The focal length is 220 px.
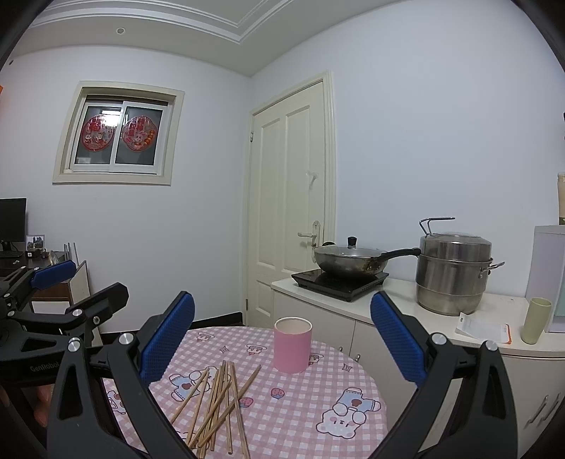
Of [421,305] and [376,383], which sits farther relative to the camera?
[421,305]

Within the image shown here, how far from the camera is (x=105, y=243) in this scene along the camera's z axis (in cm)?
121.6

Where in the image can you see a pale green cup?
(537, 320)

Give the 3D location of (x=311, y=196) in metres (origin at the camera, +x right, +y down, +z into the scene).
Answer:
(0.190, -0.211, 1.341)

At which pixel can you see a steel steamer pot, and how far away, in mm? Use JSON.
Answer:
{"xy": [452, 275], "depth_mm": 473}

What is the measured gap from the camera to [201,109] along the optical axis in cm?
162.3

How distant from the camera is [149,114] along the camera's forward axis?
4.623 feet

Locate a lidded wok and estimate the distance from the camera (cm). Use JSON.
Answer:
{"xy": [350, 261], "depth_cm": 73.3}

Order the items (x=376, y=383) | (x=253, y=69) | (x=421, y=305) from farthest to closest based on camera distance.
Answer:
1. (x=253, y=69)
2. (x=421, y=305)
3. (x=376, y=383)

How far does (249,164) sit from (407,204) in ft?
4.59

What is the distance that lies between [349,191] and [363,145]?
0.27 m

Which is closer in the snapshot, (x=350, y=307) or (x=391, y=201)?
(x=350, y=307)

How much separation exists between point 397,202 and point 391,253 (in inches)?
16.50

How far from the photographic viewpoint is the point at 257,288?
1.81 metres

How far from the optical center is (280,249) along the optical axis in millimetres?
1575

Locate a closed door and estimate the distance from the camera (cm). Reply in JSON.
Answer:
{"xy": [290, 198], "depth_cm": 149.5}

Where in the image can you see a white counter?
(396, 297)

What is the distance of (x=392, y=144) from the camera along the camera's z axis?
3.024 feet

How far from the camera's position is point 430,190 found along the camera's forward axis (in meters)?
0.80

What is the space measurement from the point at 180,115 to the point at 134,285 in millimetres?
1415

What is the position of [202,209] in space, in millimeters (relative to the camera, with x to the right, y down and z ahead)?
(-649, -175, 1715)

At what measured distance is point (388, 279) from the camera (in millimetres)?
914
